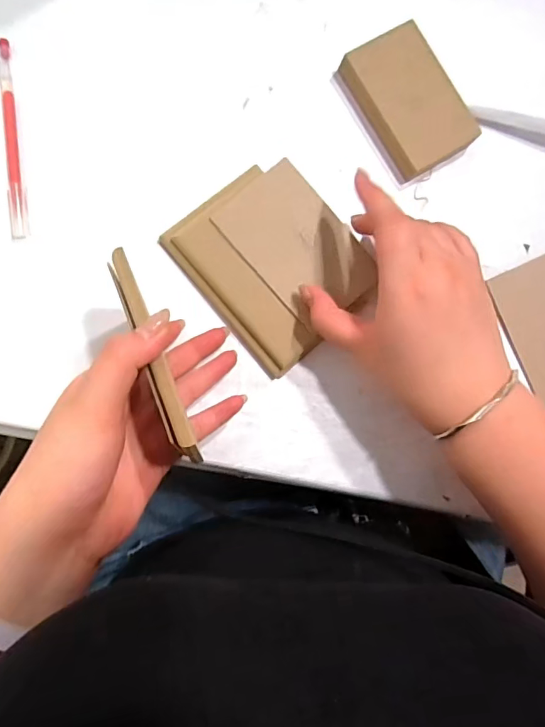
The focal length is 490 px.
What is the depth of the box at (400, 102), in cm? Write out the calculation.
Endpoints: (368, 40), (444, 162)
Physical size ≈ 11.5 cm
Apparent size = √((444 − 368)² + (162 − 40)²) = 144 px
Distance = focal length × physical size / apparent size = 490 × 11.5 / 144 = 39.1 cm
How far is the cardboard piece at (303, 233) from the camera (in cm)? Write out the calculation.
Endpoints: (246, 183), (354, 304)
Physical size ≈ 12.0 cm
Apparent size = √((354 − 246)² + (304 − 183)²) = 162 px
Distance = focal length × physical size / apparent size = 490 × 12.0 / 162 = 36.3 cm
